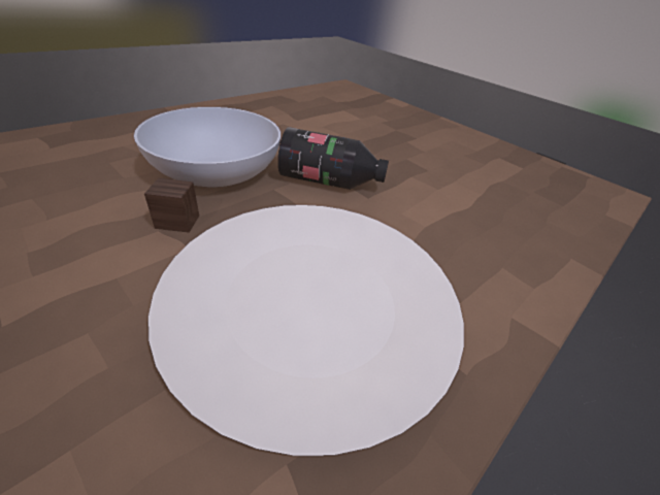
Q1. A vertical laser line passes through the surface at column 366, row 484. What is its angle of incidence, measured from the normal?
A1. 0 degrees

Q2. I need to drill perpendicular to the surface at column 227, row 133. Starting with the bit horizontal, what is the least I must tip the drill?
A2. 40 degrees

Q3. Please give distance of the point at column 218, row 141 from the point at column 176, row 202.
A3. 20.5 centimetres

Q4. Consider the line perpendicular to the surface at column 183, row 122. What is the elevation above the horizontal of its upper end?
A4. 20 degrees

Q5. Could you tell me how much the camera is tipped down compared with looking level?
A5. 40 degrees

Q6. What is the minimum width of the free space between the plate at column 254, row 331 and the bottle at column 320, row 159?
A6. 5.6 centimetres

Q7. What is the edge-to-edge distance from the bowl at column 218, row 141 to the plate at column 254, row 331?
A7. 5.5 centimetres

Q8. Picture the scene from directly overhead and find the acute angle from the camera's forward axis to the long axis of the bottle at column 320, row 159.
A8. 82 degrees

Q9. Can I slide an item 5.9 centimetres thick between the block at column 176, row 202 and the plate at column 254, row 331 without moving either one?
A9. no

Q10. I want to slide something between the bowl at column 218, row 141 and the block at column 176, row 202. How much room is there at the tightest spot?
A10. 2.0 centimetres

